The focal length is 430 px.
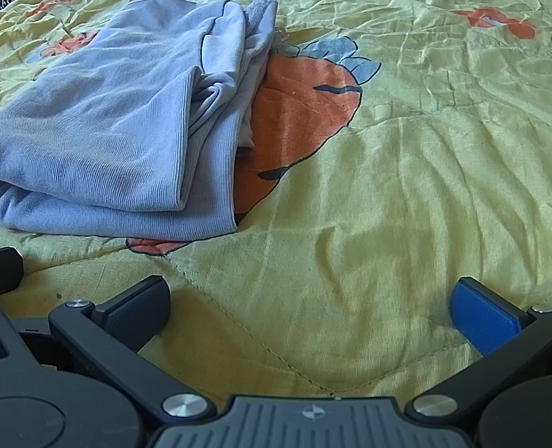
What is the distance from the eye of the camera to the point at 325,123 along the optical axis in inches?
8.90

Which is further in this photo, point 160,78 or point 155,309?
point 160,78

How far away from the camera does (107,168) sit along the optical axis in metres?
0.161

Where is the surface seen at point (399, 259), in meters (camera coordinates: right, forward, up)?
(0.046, 0.157, -0.014)

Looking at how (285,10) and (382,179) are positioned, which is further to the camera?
(285,10)

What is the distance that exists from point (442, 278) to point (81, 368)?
0.406 ft

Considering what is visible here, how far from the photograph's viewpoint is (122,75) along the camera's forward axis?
0.794 feet

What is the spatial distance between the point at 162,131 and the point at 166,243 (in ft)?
0.169

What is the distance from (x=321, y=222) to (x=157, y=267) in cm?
6.9

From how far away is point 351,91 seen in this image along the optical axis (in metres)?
0.251

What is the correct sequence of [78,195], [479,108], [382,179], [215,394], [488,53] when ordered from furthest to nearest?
[488,53] > [479,108] > [382,179] > [78,195] > [215,394]

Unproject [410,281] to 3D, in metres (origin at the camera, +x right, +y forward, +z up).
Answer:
(0.049, 0.149, -0.022)

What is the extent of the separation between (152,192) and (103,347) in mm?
92

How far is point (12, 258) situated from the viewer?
155 mm

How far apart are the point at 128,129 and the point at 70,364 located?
140 mm

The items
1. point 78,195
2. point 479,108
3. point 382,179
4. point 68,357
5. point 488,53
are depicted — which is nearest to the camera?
point 68,357

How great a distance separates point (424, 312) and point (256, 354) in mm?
59

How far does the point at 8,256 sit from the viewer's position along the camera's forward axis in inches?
6.05

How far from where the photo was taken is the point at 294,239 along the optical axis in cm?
16.9

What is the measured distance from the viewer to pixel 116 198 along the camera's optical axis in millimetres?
159

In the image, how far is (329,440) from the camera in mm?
50

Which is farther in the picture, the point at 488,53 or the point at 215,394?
the point at 488,53

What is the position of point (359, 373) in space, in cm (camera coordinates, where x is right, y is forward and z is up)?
(2.5, 12.7, -4.8)
